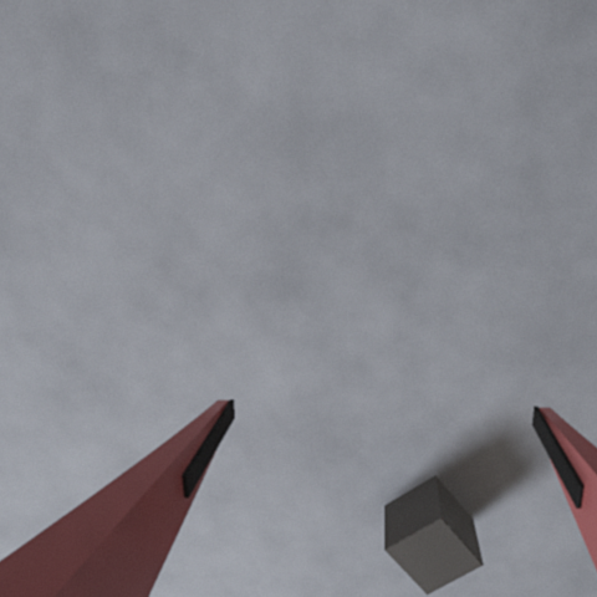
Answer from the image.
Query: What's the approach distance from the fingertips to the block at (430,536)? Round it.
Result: around 8 centimetres
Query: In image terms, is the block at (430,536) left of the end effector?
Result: no
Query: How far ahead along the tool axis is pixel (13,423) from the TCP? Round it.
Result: around 11 centimetres
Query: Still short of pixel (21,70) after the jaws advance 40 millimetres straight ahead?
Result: yes
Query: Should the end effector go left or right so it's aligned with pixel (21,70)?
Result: left
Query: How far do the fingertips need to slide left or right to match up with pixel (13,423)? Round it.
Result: left 20 centimetres
